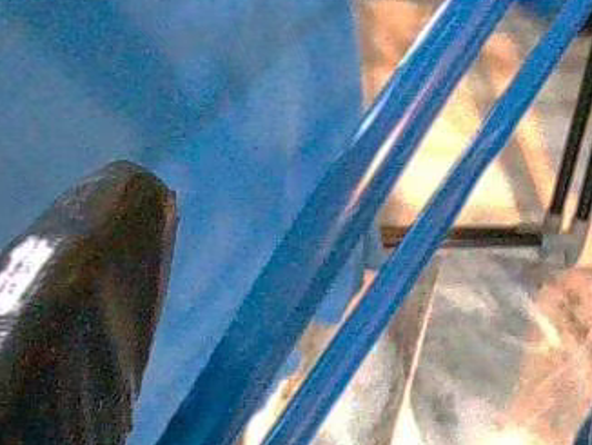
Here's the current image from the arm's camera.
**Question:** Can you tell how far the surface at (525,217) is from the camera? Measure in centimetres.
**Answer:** About 95.7 centimetres.

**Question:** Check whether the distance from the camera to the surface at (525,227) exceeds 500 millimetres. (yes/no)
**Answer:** Yes.

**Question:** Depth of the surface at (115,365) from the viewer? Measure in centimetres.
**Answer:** About 8.1 centimetres.

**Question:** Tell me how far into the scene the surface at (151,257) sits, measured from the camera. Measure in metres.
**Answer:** About 0.091 metres.

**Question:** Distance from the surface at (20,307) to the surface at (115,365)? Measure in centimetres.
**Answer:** About 1.7 centimetres.

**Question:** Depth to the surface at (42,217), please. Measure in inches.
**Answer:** About 3.2 inches.

